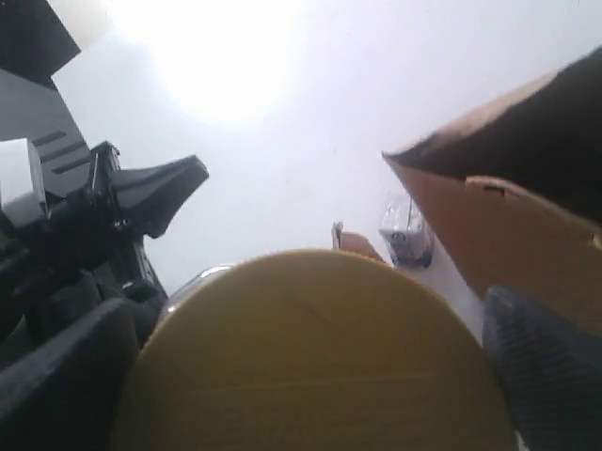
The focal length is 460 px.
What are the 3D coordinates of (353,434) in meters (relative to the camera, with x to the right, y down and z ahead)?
(0.010, 0.042, 0.086)

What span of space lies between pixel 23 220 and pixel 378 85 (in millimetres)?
485

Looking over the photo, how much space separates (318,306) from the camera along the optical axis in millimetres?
93

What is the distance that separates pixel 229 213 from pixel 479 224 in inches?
16.53

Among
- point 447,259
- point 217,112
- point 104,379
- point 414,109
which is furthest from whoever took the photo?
point 217,112

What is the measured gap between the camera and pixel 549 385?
93mm

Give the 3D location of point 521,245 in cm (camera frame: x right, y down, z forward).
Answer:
(14.0, 2.5, 29.5)

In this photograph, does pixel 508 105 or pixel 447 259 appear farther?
pixel 447 259

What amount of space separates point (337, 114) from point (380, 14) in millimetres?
194

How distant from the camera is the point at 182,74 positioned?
0.84 meters

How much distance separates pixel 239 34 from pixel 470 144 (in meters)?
0.63

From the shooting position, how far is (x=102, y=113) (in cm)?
87.0

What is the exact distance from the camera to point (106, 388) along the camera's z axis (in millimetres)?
105

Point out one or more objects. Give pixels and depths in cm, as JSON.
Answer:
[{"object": "round lid", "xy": [309, 347], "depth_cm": 9.1}]

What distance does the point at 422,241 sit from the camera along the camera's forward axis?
0.50 m

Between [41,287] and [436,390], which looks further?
[41,287]

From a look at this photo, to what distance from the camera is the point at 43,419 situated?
3.26 inches

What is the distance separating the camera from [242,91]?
0.77m
